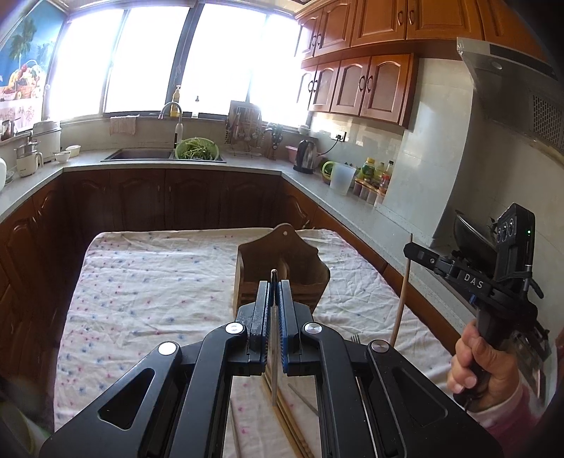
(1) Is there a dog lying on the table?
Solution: No, there isn't.
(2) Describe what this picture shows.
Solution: A black gripper reaches over a cloth-covered table with a wooden holder and some sticks on it, in a kitchen with dark wooden cabinets, while a hand holds another black device on the right.
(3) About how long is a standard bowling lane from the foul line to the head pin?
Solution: It is 60 feet, or about 18.3 metres, long.
(4) Out of the spot at (418, 105) and the spot at (231, 412), which one is the farther away?
Solution: I'd go with the spot at (418, 105).
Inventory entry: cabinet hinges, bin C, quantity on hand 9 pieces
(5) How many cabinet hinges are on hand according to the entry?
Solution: 9 pieces
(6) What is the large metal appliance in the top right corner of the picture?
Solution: A range hood.
(7) Is the spot at (120, 229) in front of the spot at (213, 371), as seen from the camera? True or false?
Solution: False
(8) Which is further into the scene, the spot at (167, 144) or the cloth-covered table at (148, 282)?
Solution: The spot at (167, 144) is deeper.
